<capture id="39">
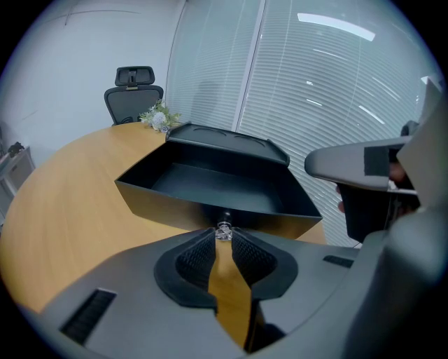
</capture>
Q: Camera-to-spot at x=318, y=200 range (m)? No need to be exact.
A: 0.47 m or so.
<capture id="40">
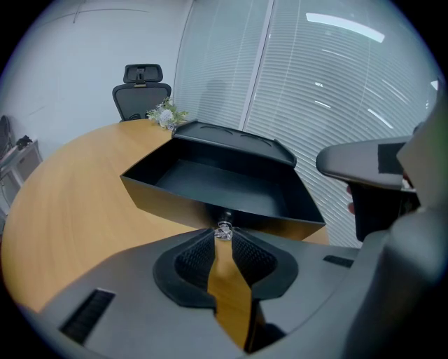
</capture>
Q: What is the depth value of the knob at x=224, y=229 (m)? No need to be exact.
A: Somewhere near 0.10 m.
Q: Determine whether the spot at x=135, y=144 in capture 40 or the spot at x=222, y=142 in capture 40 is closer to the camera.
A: The spot at x=222, y=142 in capture 40.
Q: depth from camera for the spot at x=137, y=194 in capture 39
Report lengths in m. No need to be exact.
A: 0.10 m or so.
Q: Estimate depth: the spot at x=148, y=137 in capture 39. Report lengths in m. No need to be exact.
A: Its depth is about 0.34 m.
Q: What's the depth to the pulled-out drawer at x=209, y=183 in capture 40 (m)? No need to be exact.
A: I'd say 0.18 m.
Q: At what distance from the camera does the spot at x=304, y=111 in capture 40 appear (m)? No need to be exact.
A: Approximately 0.39 m.
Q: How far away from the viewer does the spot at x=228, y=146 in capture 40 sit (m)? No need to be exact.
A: Depth: 0.18 m.
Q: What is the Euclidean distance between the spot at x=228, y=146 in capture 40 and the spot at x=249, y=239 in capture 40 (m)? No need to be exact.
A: About 0.14 m.
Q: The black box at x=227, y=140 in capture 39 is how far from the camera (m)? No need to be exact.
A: About 0.21 m from the camera.
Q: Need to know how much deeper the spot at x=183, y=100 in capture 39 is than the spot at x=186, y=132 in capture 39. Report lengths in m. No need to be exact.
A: 0.71 m farther.
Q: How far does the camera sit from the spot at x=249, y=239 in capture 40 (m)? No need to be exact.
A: Depth: 0.07 m.
